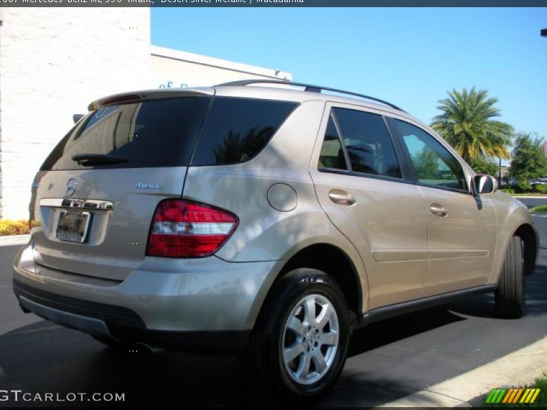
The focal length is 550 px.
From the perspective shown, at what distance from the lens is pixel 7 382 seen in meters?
3.57

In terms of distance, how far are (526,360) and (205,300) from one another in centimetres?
260

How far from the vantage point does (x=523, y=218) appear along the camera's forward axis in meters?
5.31

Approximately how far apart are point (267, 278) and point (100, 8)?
14437 mm

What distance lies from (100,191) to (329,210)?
1334mm

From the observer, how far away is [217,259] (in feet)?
9.18

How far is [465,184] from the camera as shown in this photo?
4.79 metres

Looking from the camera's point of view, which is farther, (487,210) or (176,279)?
(487,210)

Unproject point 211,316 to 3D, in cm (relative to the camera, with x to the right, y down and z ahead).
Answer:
(-31, 56, 276)

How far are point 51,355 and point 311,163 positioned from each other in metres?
2.46

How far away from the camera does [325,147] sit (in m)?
3.54

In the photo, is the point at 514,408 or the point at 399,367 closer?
the point at 514,408

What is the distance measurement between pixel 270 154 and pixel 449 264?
2.00m

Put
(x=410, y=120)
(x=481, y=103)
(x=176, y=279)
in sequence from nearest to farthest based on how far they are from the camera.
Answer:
(x=176, y=279) → (x=410, y=120) → (x=481, y=103)

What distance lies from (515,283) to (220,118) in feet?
11.5

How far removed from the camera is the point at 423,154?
4487 millimetres

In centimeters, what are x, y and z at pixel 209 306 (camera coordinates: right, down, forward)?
(-32, 51, 275)

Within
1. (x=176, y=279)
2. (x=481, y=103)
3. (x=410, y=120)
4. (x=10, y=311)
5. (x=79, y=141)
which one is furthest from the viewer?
(x=481, y=103)

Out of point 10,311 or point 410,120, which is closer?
point 410,120

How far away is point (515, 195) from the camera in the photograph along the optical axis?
4659cm

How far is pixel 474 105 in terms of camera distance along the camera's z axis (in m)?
40.7

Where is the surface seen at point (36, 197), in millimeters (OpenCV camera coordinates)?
(-1575, -48, 3672)

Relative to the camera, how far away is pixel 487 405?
3154 mm
